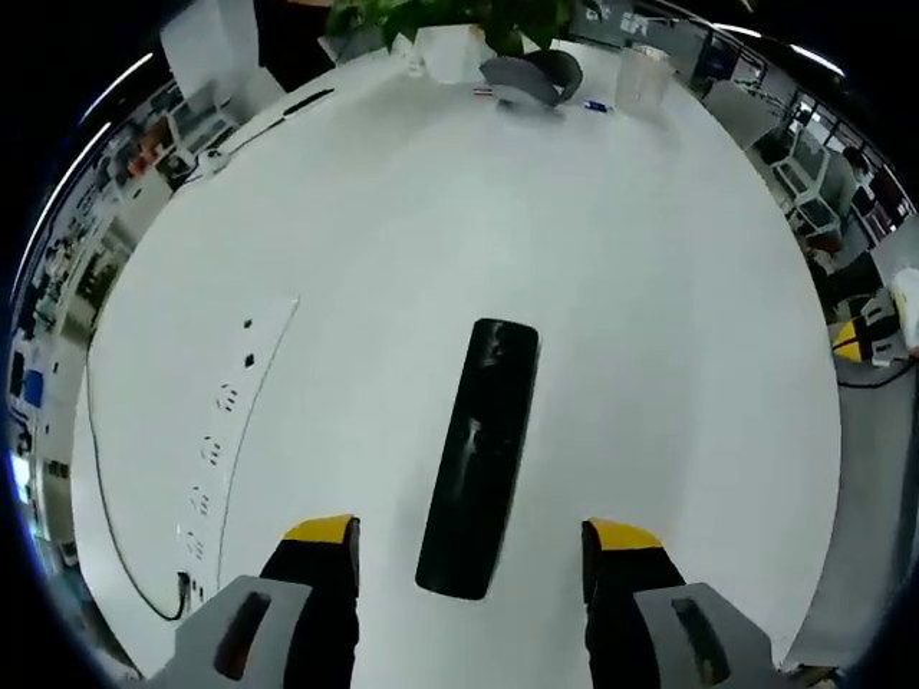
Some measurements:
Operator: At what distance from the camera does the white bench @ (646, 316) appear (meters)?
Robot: The camera is 0.183 meters from the white bench @ (646, 316).
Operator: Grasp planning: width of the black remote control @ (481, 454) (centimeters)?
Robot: Something like 3.9 centimeters.
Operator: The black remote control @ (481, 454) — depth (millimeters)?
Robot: Estimated at 146 millimeters.
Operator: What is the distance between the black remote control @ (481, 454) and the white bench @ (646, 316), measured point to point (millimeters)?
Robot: Around 144 millimeters, point to point.
